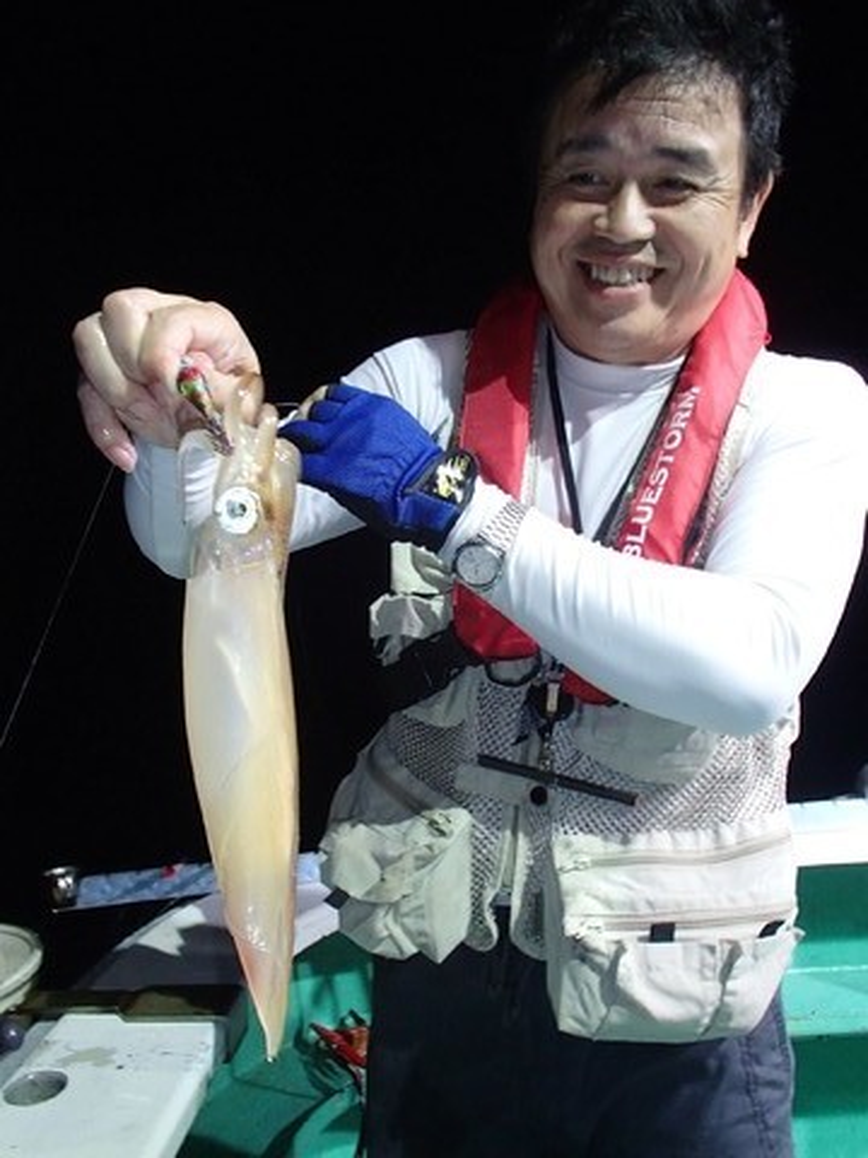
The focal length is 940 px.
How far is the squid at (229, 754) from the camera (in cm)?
54.5
